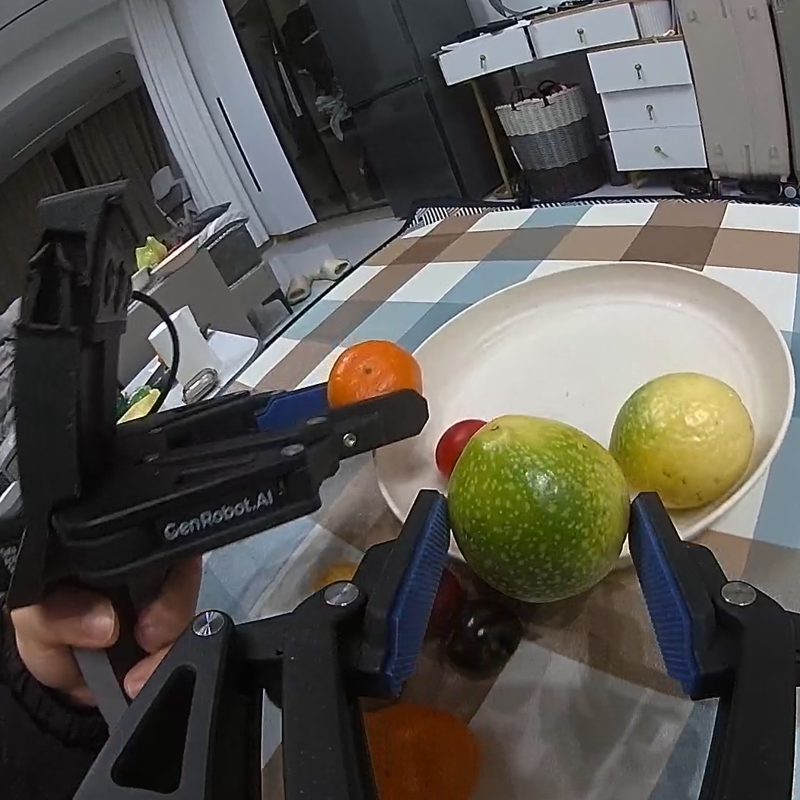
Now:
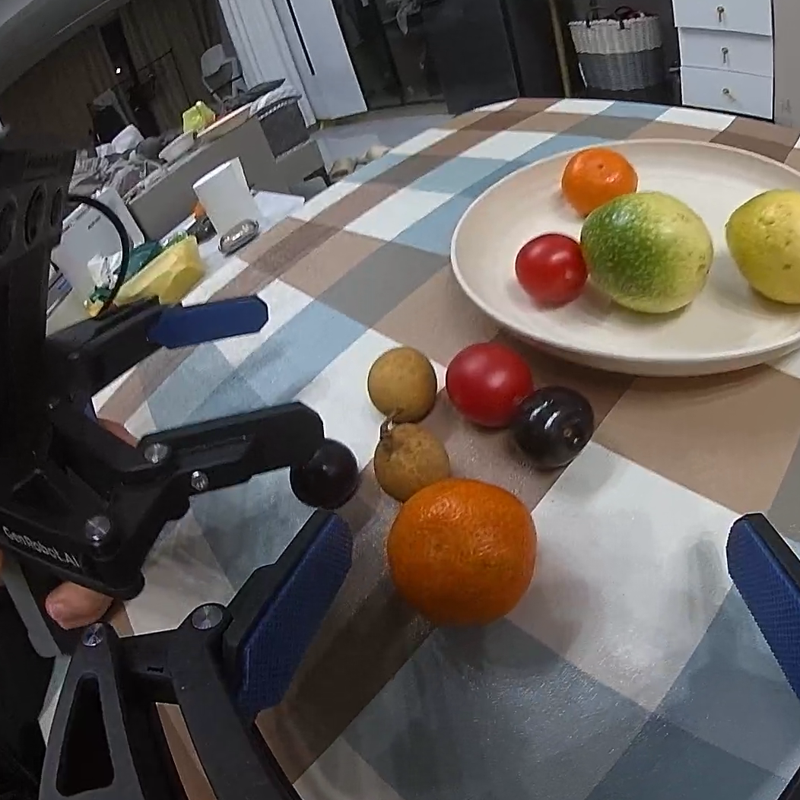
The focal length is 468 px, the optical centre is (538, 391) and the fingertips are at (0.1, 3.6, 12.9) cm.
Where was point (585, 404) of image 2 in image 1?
[510, 615]
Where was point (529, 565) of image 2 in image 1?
[472, 772]
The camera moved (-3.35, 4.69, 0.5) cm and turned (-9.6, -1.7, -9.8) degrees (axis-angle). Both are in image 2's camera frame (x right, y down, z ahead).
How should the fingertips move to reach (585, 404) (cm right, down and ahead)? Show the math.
Same point in image 1: (510, 615)
Lens distortion: too large to triangulate
Depth ≈ 16.5 cm
Right of the camera = (x − centre x) × depth / focal length = (585 − 538) × 16.5 / 468 = 1.7 cm
Down from the camera = (y − centre y) × depth / focal length = (404 − 391) × 16.5 / 468 = 0.5 cm
From the fingertips = (right, down, depth) − fingertips = (1.7, 0.5, 16.5) − (0.1, 3.6, 12.9) = (1.6, -3.1, 3.6) cm
Would the fingertips close on that exact spot? no
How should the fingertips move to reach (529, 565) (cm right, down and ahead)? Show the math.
Same point in image 1: (472, 772)
Lens distortion: too large to triangulate
Depth ≈ 12.7 cm
Right of the camera ≈ -0.2 cm
Down from the camera ≈ 5.0 cm
From the fingertips = (right, down, depth) − fingertips = (-0.2, 5.0, 12.7) − (0.1, 3.6, 12.9) = (-0.3, 1.4, -0.2) cm
Would the fingertips close on that exact spot? maybe
